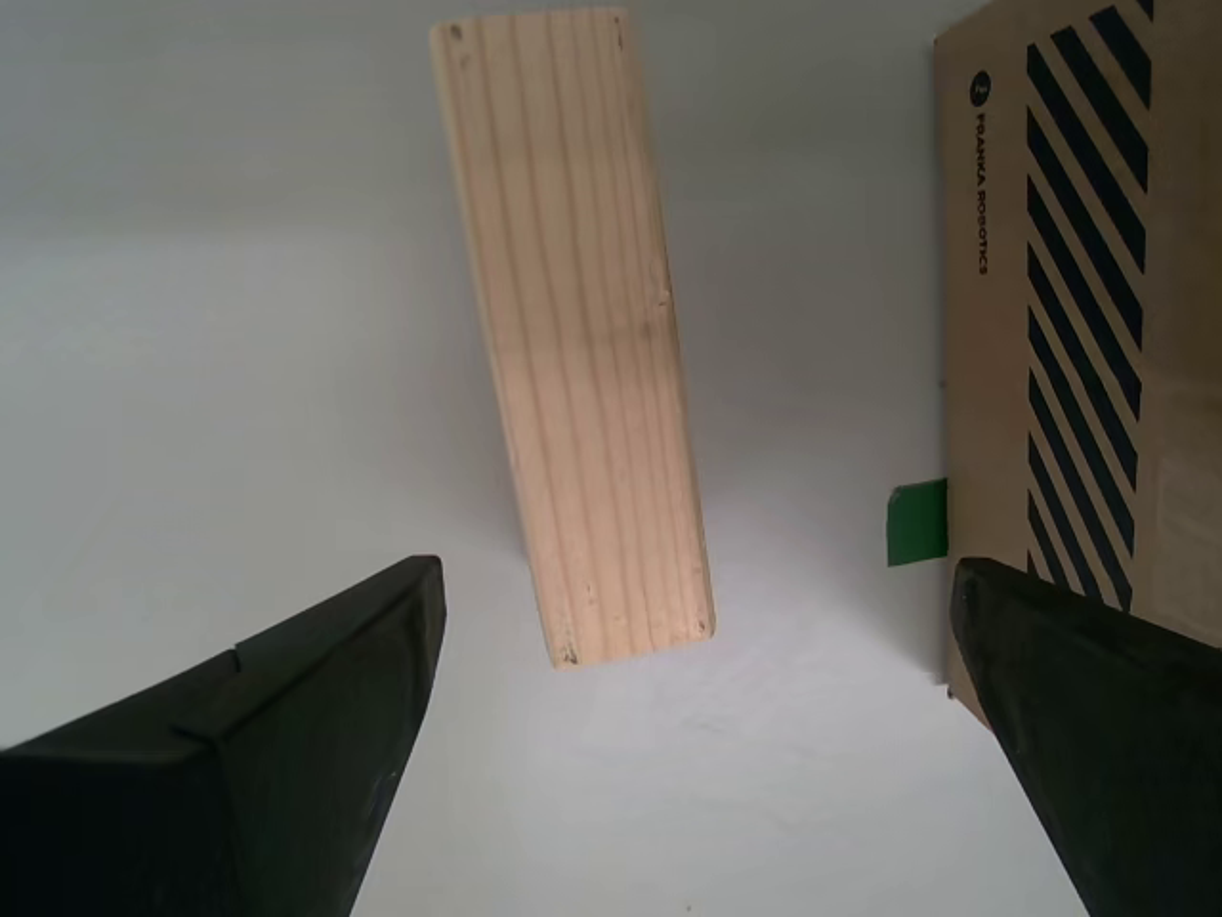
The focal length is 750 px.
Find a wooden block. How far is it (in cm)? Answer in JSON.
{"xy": [541, 86], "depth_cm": 13.2}
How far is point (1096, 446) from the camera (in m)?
0.164
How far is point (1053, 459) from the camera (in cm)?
17.9
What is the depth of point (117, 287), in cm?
18.2
